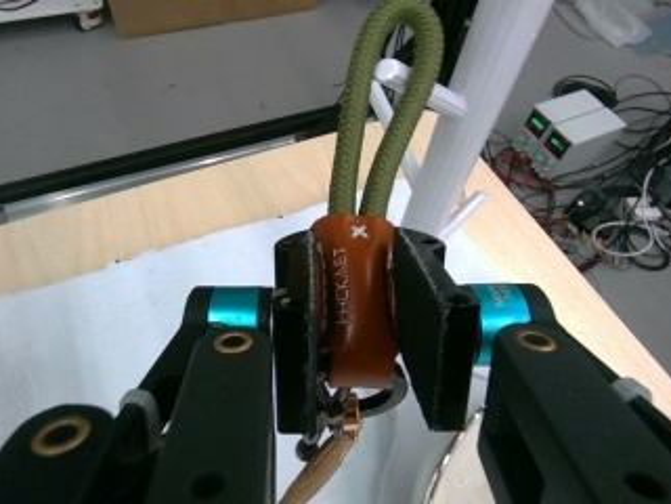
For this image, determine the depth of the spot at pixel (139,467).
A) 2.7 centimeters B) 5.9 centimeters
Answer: B
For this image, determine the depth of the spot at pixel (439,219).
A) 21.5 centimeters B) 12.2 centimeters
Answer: A
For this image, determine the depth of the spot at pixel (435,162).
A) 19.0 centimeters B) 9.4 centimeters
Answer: A
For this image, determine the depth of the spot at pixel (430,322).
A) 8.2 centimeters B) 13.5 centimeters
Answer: A
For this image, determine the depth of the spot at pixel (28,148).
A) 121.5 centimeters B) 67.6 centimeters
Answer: A
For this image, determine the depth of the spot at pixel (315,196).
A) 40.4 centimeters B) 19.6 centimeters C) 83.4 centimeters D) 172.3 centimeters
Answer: A
